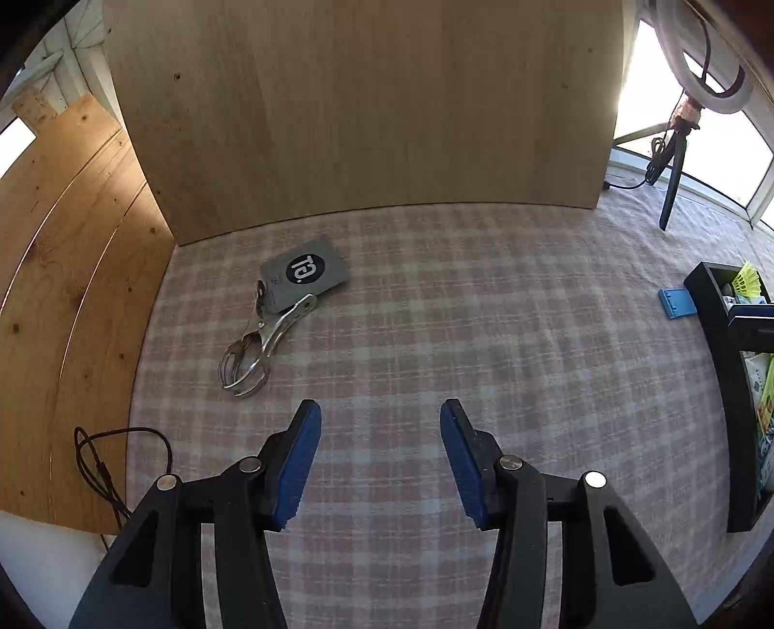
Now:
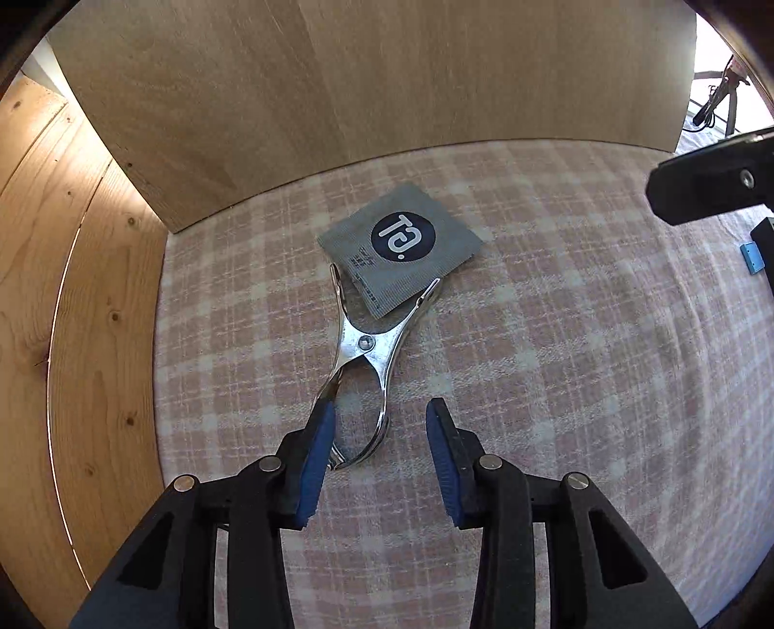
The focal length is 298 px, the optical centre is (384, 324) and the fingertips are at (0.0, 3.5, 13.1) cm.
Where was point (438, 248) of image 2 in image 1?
[322, 278]
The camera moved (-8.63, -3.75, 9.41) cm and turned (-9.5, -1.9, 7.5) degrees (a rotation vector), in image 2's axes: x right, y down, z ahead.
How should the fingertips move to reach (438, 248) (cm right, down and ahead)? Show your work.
Same point in image 1: (322, 278)
Lens distortion: small
With the camera's turn undone = (322, 278) rotated by (9.5, 1.9, -7.5) degrees = (321, 235)
Parallax in x = 321 - 438 = -117 px
Pixels from centre = 321 - 384 = -63 px
Depth = (focal length * move right - pixels from centre * move ahead) / parallax = (298 * (-8.63) - (-63) * 9.41) / (-117) = (-2571.74 - (-592.83)) / (-117) = -1978.91 / (-117) = 16.9 cm
Right of the camera = (x - centre x) * depth / focal length = (438 - 384) * 16.9 / 298 = 3.1 cm
Down from the camera = (y - centre y) * depth / focal length = (248 - 324) * 16.9 / 298 = -4.3 cm
Offset = (right, down, depth) - fingertips = (3.1, -4.3, 16.9) - (0.0, 3.5, 13.1) = (3.1, -7.8, 3.8) cm
Would the fingertips close on that exact spot? no
